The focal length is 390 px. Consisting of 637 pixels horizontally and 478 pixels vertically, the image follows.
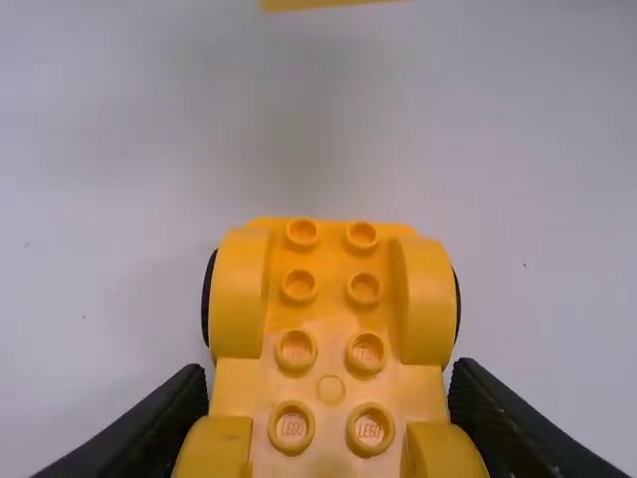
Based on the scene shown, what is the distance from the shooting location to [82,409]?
9.8 cm

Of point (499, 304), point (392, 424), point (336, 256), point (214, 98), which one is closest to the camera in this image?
point (392, 424)

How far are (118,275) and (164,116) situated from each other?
7.7cm

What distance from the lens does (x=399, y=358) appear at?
8.8cm

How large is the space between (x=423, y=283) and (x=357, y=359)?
0.023 meters

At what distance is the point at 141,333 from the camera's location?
11.0cm

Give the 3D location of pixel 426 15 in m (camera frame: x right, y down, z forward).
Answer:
(0.060, -0.136, 0.231)

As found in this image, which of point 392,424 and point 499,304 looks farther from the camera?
point 499,304

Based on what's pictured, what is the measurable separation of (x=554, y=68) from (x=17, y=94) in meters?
0.261

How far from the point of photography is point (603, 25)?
24.0 cm

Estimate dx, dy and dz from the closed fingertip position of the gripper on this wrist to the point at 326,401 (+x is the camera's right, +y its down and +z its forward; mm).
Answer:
(0, -1, -13)

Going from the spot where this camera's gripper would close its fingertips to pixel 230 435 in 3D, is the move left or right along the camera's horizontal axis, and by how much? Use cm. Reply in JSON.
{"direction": "left", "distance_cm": 1.9}

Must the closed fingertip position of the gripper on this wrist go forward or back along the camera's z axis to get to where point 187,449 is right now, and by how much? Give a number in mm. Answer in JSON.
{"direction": "back", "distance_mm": 24}

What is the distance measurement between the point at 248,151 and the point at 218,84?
1.89 inches

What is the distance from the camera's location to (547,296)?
0.127 m

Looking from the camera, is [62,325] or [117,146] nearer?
[62,325]

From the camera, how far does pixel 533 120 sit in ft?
0.590

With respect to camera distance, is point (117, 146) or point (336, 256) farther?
point (117, 146)

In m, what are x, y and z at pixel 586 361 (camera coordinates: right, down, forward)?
(0.077, 0.036, 0.115)

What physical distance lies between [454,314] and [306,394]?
37 millimetres

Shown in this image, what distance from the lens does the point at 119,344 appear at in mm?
108

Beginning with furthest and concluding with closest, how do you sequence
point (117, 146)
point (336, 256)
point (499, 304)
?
point (117, 146), point (499, 304), point (336, 256)

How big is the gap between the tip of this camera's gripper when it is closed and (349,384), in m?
0.012

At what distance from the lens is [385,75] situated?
0.630ft

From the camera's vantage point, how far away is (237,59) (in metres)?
0.191

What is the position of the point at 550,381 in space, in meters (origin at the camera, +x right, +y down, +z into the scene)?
(0.064, 0.040, 0.110)

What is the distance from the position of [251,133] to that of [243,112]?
0.015 m
